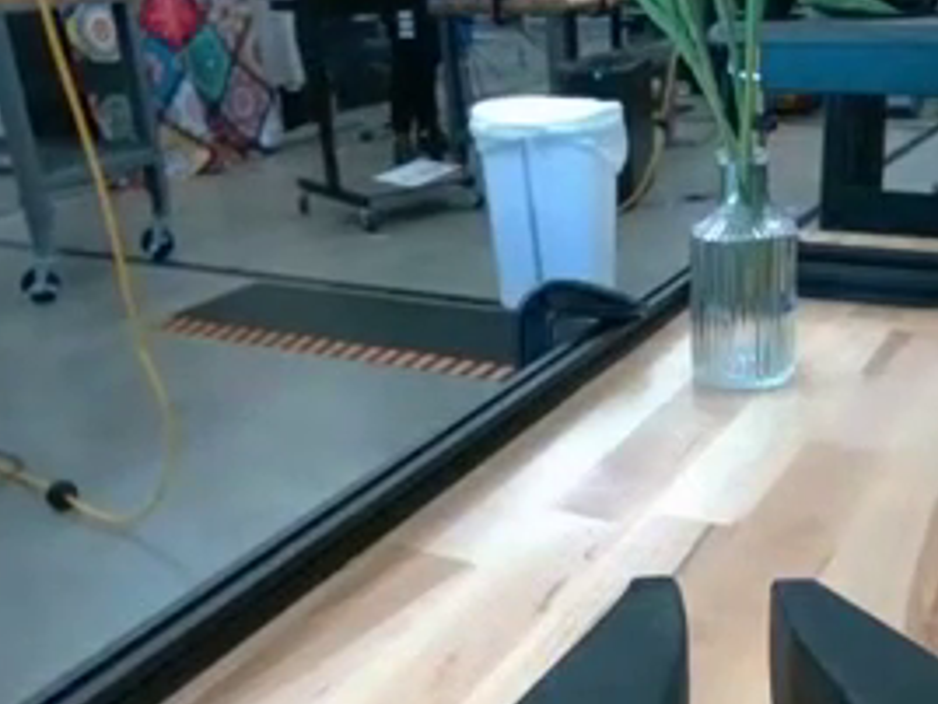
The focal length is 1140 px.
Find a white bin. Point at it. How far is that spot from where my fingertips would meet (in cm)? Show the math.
Where the fingertips would meet: at (731, 625), depth ≈ 11.0 cm
White bin: at (547, 194), depth ≈ 325.7 cm
Ahead = object depth - fingertip depth = 325.7 - 11.0 = 314.7 cm
Right of the fingertips ≈ -23.6 cm
Down from the fingertips ≈ -68.6 cm
Straight-line distance = √(ahead² + right² + down²) = √(314.7² + (-23.6)² + (-68.6)²) = 323.0 cm
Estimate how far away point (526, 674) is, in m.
0.394
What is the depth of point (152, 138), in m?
4.109
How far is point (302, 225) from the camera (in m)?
4.567
